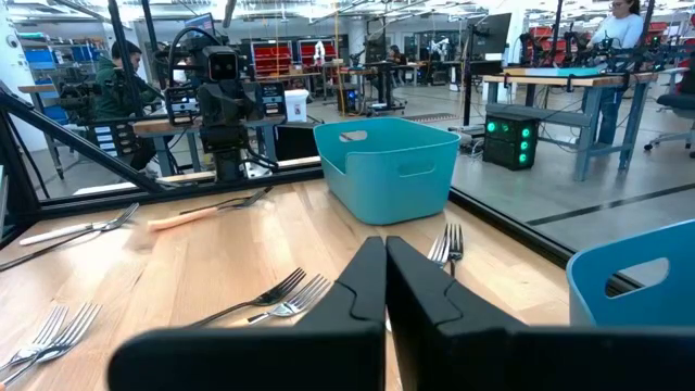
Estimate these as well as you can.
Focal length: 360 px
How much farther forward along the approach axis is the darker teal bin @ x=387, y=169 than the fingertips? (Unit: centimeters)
37.3 centimeters
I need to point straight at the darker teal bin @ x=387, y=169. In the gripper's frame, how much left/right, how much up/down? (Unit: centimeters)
4.4 centimeters to the right, then 8.2 centimeters down
